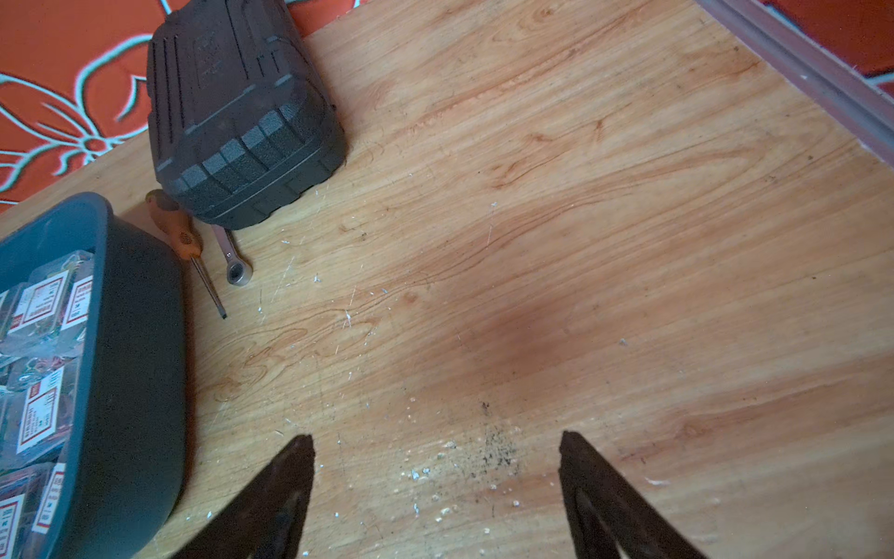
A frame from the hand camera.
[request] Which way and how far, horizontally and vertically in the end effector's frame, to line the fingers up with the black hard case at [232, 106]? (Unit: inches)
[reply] The sideways and vertical offset from the gripper's axis to the black hard case at [232, 106] is 6.0 in left and 3.4 in up.
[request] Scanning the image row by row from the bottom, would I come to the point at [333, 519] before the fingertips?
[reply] Yes.
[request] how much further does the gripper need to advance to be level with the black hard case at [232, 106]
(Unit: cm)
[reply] Looks like 19.2 cm.
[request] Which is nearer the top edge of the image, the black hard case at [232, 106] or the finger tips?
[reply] The black hard case at [232, 106] is closer to the top edge than the finger tips.
